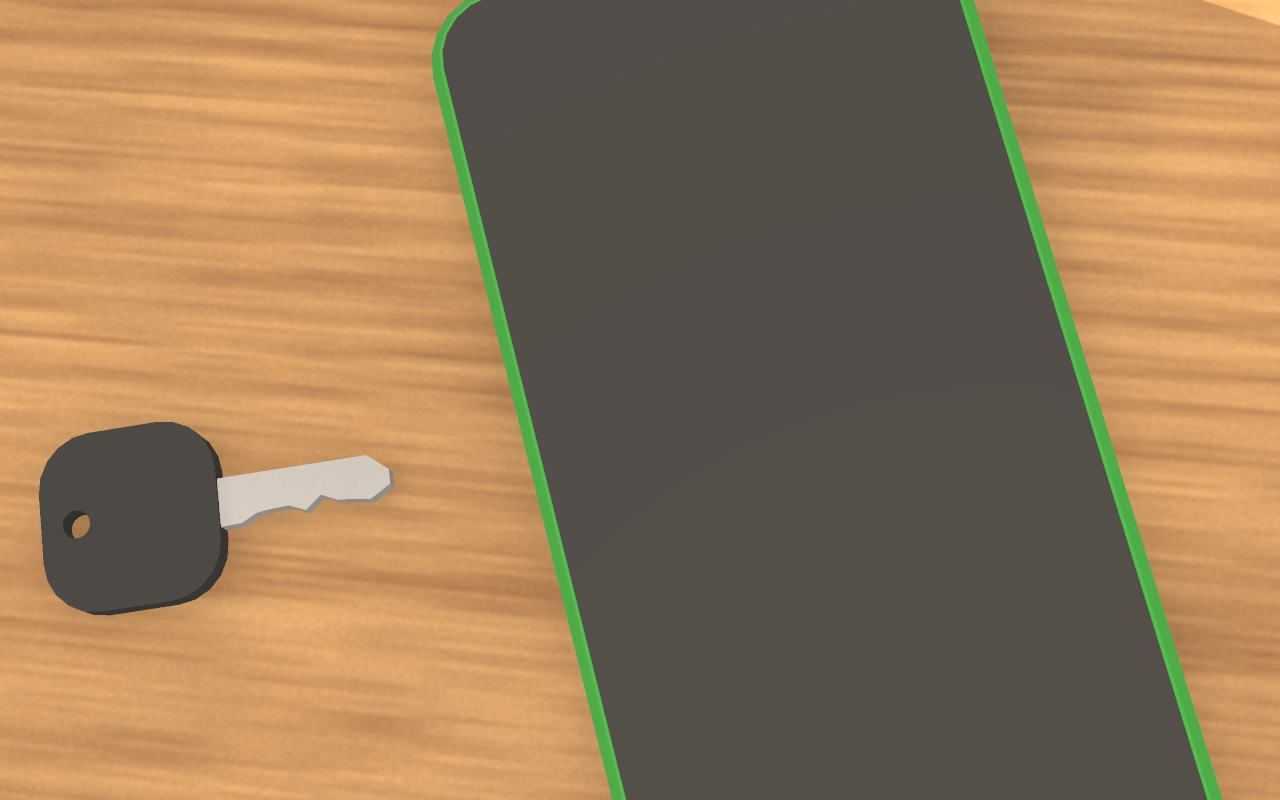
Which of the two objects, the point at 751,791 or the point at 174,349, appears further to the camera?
the point at 174,349

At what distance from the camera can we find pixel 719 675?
33.1 cm

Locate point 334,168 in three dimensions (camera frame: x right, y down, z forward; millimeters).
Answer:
(-44, -34, 364)

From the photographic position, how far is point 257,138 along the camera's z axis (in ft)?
1.20

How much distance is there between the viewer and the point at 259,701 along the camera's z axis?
0.35 metres

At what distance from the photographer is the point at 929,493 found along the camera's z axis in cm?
33.3

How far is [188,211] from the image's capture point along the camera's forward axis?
0.37 m

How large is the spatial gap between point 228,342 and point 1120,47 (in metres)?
0.13

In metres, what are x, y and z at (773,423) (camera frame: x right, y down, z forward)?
(0.018, 0.003, 0.338)

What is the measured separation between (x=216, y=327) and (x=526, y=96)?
56mm

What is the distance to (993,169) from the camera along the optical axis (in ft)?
1.12

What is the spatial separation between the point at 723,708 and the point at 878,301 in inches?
2.32

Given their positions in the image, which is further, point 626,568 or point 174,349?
point 174,349

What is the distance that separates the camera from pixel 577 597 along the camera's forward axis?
336 mm

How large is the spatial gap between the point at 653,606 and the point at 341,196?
78 millimetres

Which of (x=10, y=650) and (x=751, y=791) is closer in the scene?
(x=751, y=791)

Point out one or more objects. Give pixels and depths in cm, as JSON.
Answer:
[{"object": "key", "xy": [166, 512], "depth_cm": 35.2}]

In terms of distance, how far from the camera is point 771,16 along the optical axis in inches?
13.82
